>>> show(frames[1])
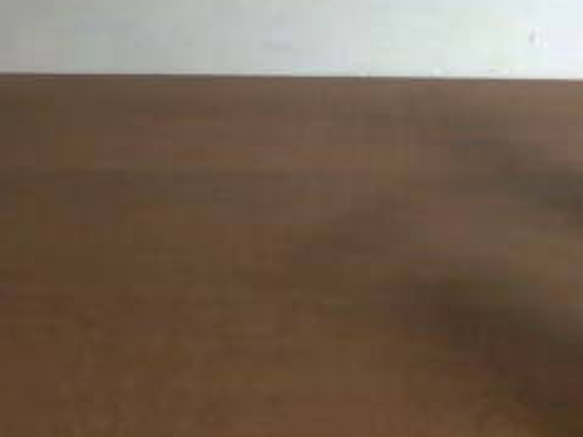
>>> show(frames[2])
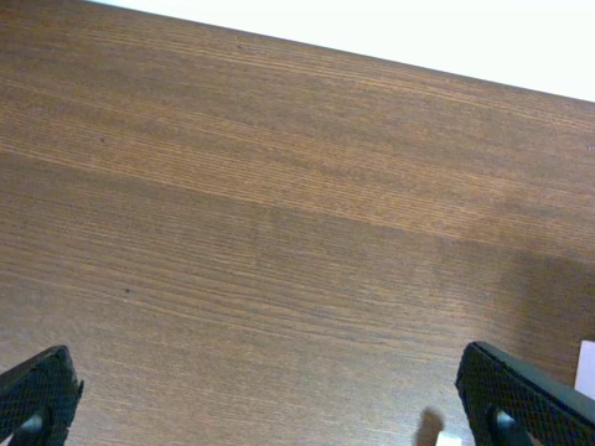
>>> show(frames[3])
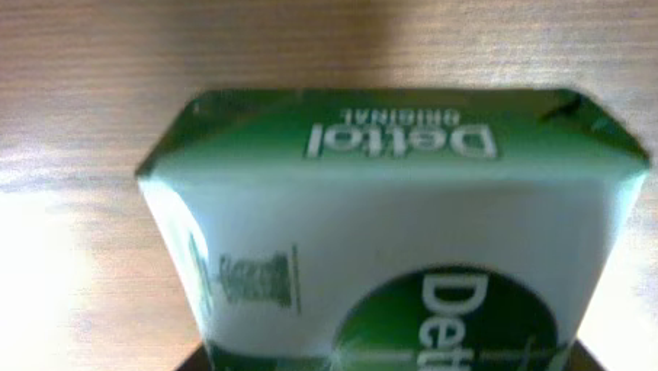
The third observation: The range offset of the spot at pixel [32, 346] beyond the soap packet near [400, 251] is 6 in.
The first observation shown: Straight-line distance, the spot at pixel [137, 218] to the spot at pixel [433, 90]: 10 in.
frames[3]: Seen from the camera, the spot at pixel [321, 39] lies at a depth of 5 in.
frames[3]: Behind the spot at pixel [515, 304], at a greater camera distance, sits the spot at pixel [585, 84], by 3 in.
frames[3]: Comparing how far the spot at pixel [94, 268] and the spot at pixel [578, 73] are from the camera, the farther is the spot at pixel [94, 268].
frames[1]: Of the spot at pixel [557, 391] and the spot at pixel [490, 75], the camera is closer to the spot at pixel [557, 391].
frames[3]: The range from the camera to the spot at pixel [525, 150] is 2 in.
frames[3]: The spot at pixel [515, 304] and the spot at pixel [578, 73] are 4 in apart.
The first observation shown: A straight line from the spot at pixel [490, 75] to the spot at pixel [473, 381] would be 13 in long.
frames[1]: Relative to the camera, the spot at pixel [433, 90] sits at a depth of 24 in.
